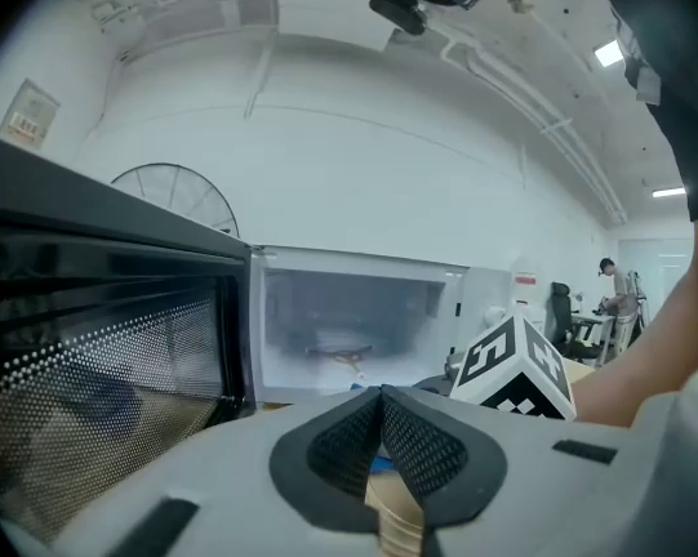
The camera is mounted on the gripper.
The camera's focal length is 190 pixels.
**How distant is pixel (356, 127) from pixel (298, 244)? Report lengths in centimetres. Just the number.**
93.0

**Depth of pixel (192, 328) from the viewer? Report lengths in centimetres. Just the number.**
14.4

**the depth at pixel (542, 381)? Report lengths in centimetres. Just the number.**
6.5

**Depth of pixel (356, 127) from the viewer? Report lengths in centimetres. Just the number.**
119.7

**How far from pixel (416, 133) is pixel (388, 130)? Report lengths in centimetres. Just the number.**
22.5

**Looking at this photo, what's the depth of pixel (298, 244)? Report lengths in centimetres. Just the number.**
116.2

**Say the depth of pixel (525, 276). Report lengths in centimetres. Just the number.**
125.0

